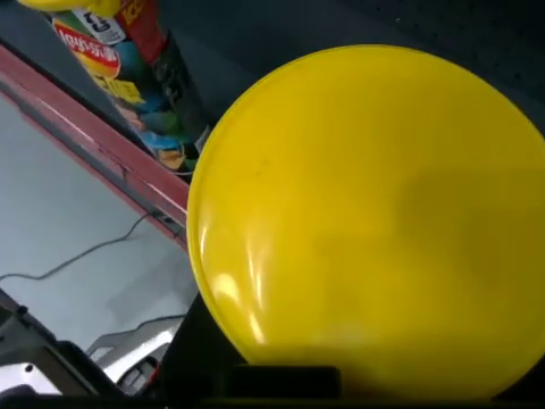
Input: Report the depth value at the point at (72,125). Round it. Say it as you would aloud.
Output: Forty-six centimetres.
Input: Compare the depth of the point at (73,233) and the point at (89,77); which is closer to the camera?
Output: The point at (89,77).
Input: The point at (412,31) or the point at (97,320), which one's closer?
Output: The point at (412,31).
Input: Can you tell how far the point at (73,66) is from the camera? Round it. Say it as you would aloud.
Output: Forty-six centimetres.
Input: What's the range from the camera to the point at (92,288)? Round it. Say it as you would aloud.
Output: One hundred thirty-six centimetres.
Input: What distance is there between the point at (73,233) and the point at (92,288)? Round it. Say it as you would aloud.
Output: Twenty-two centimetres.
